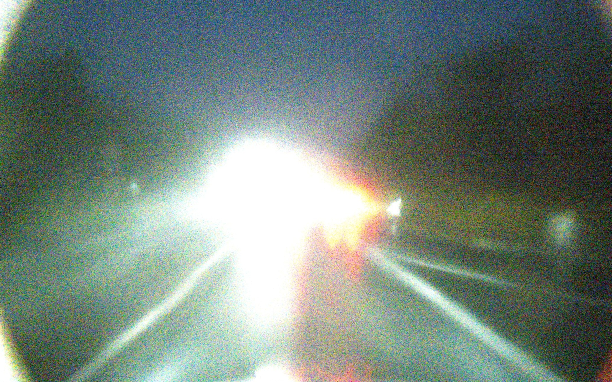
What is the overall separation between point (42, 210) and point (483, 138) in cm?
2731

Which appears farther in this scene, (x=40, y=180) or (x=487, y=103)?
(x=40, y=180)

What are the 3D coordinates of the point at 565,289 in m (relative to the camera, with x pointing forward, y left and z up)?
(8.14, -4.03, -1.53)

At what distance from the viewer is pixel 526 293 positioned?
7.42 metres

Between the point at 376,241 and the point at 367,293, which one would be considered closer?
the point at 367,293

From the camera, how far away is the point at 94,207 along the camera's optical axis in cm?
2542

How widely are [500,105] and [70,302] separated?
32737mm

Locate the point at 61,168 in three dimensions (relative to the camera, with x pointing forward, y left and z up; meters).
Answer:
(46.64, 22.59, 1.71)

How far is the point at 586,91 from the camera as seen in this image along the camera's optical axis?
21.1 m

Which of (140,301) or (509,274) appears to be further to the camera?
(509,274)

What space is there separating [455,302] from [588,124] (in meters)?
16.2

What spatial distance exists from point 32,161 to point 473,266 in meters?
44.9

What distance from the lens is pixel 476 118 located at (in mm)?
35210

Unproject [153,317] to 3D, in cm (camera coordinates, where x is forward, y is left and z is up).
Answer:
(590, 181, -142)

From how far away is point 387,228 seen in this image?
3259cm

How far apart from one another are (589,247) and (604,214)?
10.3 ft

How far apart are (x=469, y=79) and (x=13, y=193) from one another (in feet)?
120

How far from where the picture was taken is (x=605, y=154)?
1982 centimetres

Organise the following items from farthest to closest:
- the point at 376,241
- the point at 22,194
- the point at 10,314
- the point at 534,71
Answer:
the point at 22,194 > the point at 534,71 > the point at 376,241 > the point at 10,314

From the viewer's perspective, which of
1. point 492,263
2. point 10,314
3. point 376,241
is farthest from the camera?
point 376,241

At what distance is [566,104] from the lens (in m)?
20.7

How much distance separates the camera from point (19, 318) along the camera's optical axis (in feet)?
18.4

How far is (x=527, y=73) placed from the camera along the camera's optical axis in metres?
20.6
